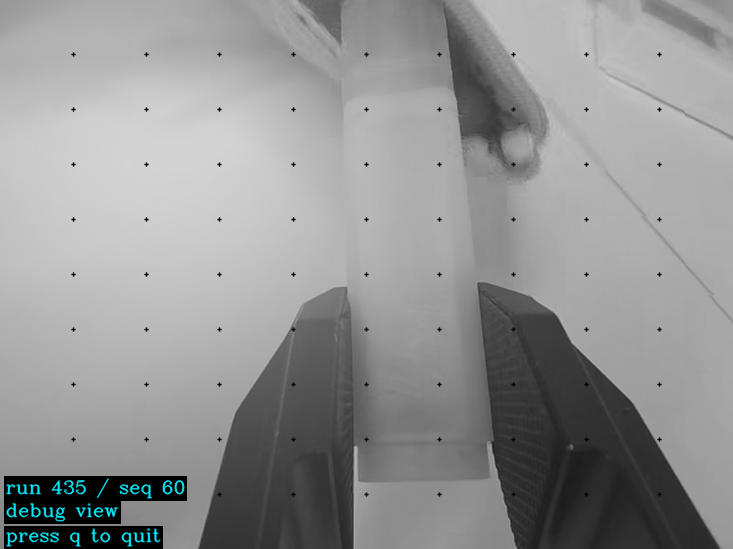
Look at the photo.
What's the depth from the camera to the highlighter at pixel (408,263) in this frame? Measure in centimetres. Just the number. 8.8
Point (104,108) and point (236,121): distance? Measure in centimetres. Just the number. 4.8
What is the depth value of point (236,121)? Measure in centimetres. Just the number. 19.3
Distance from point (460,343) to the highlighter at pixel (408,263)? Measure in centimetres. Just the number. 1.7
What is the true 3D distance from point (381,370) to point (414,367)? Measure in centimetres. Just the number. 0.6
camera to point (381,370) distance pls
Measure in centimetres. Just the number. 8.2
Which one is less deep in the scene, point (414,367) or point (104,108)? point (414,367)
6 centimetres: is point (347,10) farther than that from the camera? Yes
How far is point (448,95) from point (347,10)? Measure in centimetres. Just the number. 3.2
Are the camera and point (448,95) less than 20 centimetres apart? Yes
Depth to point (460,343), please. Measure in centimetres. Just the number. 8.3
